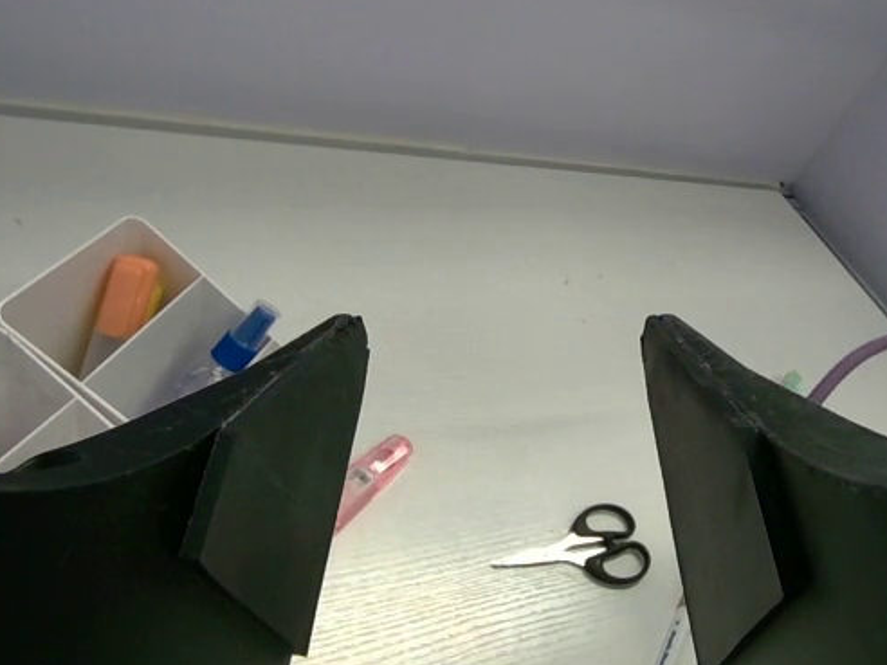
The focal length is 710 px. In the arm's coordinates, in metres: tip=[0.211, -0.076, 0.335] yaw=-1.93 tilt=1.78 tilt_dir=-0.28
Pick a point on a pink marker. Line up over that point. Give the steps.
Pink marker: at (383, 464)
Where the gripper would land: below the picture
Offset right in the picture ~ 0.017 m
Offset up in the picture ~ 0.175 m
Picture right, in the arm's axes = (cos(yaw), sin(yaw)) = (cos(-1.93), sin(-1.93)) = (-0.352, -0.936)
Picture up, in the arm's axes = (-sin(yaw), cos(yaw)) = (0.936, -0.352)
Move = offset right * picture right + offset up * picture up = 0.017 * (-0.352, -0.936) + 0.175 * (0.936, -0.352) = (0.158, -0.078) m
Goal = tip + move = (0.211, -0.076) + (0.158, -0.078) = (0.369, -0.154) m
Length of the move = sqrt(0.158**2 + (-0.078)**2) = 0.176 m
Lined up before moving (within 0.02 m)? 0.176 >= 0.02, so no
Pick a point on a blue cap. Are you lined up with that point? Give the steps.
Blue cap: at (242, 343)
Where the gripper would land: below the picture
Offset right in the picture ~ -0.084 m
Offset up in the picture ~ 0.172 m
Picture right, in the arm's axes = (cos(yaw), sin(yaw)) = (cos(-1.93), sin(-1.93)) = (-0.352, -0.936)
Picture up, in the arm's axes = (-sin(yaw), cos(yaw)) = (0.936, -0.352)
Move = offset right * picture right + offset up * picture up = -0.084 * (-0.352, -0.936) + 0.172 * (0.936, -0.352) = (0.191, 0.018) m
Goal = tip + move = (0.211, -0.076) + (0.191, 0.018) = (0.402, -0.058) m
Length of the move = sqrt(0.191**2 + 0.018**2) = 0.192 m
Lined up (within 0.02 m)? 0.192 >= 0.02, so no
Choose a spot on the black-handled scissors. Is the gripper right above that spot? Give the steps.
Black-handled scissors: at (599, 550)
Where the gripper would land: below the picture
Offset right in the picture ~ 0.178 m
Offset up in the picture ~ 0.150 m
Picture right, in the arm's axes = (cos(yaw), sin(yaw)) = (cos(-1.93), sin(-1.93)) = (-0.352, -0.936)
Picture up, in the arm's axes = (-sin(yaw), cos(yaw)) = (0.936, -0.352)
Move = offset right * picture right + offset up * picture up = 0.178 * (-0.352, -0.936) + 0.150 * (0.936, -0.352) = (0.078, -0.219) m
Goal = tip + move = (0.211, -0.076) + (0.078, -0.219) = (0.289, -0.295) m
Length of the move = sqrt(0.078**2 + (-0.219)**2) = 0.232 m
Lined up (within 0.02 m)? 0.232 >= 0.02, so no
